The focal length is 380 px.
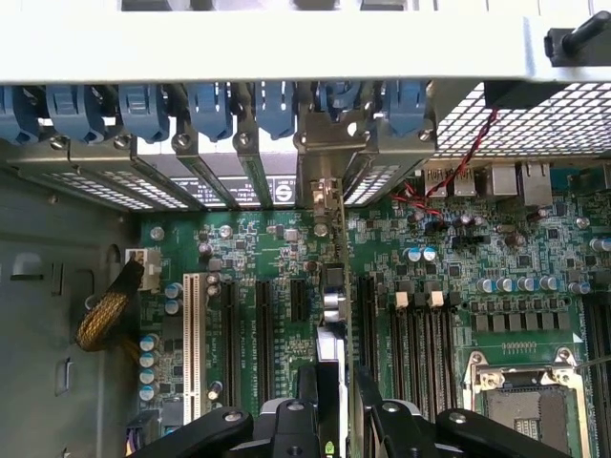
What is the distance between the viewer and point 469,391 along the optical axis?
225 millimetres

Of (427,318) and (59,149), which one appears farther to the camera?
(427,318)

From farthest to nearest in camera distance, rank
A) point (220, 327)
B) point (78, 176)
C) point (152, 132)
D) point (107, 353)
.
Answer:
point (220, 327), point (107, 353), point (78, 176), point (152, 132)

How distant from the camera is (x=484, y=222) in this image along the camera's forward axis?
0.781 feet

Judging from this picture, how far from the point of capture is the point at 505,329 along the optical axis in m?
0.23

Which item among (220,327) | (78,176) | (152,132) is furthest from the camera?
(220,327)

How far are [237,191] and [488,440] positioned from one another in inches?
5.66

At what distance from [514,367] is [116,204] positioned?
24.9 cm

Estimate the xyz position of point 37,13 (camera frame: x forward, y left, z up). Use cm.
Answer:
(8.2, 5.9, 4.8)

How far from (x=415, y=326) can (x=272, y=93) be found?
17.1cm

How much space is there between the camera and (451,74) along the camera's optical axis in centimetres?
8.7

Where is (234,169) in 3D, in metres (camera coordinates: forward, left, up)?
(0.148, 0.028, 0.025)

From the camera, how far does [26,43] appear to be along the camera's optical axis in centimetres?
8.2

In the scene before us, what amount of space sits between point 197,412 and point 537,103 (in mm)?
215

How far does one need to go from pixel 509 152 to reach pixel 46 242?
0.738 ft

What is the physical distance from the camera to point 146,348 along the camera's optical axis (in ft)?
0.71

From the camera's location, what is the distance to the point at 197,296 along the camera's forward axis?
0.22m

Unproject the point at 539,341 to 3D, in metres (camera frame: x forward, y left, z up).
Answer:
(0.231, -0.146, -0.067)

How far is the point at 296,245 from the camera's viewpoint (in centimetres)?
23.3

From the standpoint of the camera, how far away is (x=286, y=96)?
0.374 ft

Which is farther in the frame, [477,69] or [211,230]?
[211,230]

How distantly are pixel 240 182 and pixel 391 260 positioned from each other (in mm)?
113

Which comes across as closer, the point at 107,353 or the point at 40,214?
the point at 40,214
